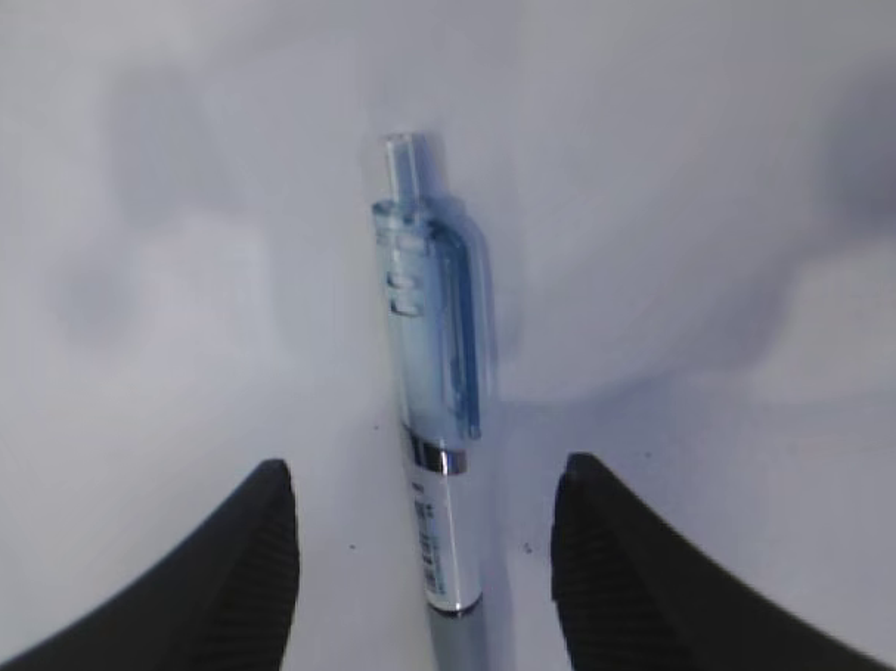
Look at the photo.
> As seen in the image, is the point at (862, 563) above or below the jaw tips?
below
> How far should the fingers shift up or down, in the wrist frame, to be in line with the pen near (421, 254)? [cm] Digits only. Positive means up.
3.3
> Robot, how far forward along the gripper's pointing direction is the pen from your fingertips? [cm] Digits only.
1.8
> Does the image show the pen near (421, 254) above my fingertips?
yes
